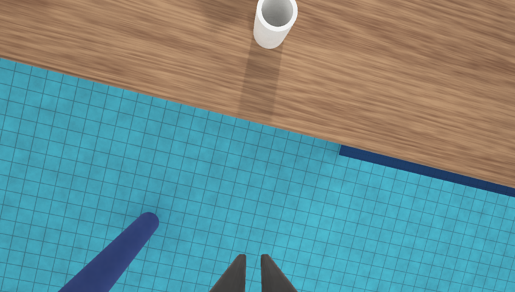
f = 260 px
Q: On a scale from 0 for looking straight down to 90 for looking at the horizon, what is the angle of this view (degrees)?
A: 6°
